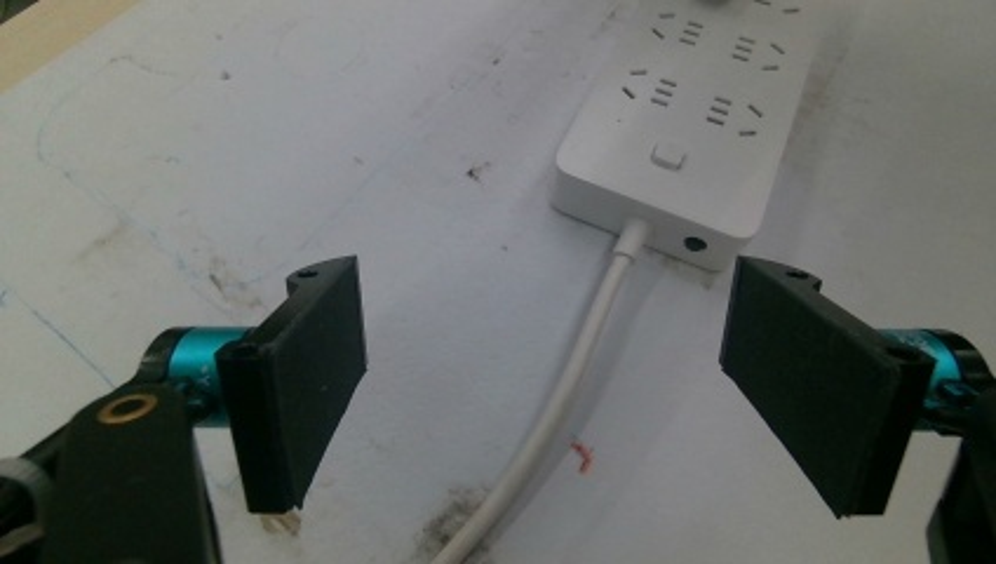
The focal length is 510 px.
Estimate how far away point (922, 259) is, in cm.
22.3
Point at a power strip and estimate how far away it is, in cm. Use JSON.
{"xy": [673, 146], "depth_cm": 21.2}
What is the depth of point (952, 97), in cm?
26.1
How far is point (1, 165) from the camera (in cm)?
25.8
